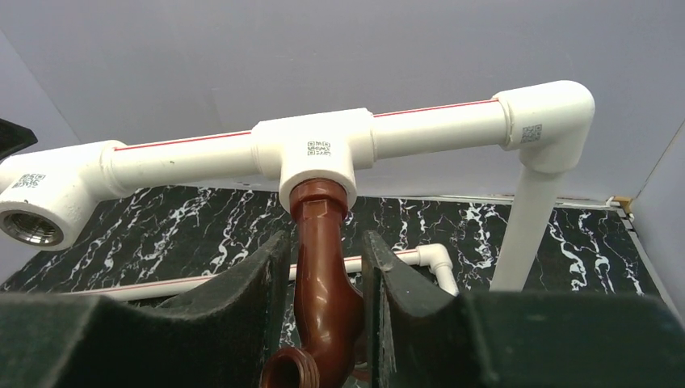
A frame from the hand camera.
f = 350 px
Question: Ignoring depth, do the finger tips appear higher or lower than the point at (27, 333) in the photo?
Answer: Higher.

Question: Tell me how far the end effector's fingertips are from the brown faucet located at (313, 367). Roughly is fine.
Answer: 55 mm.

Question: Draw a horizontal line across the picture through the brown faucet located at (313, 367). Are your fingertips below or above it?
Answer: Above.

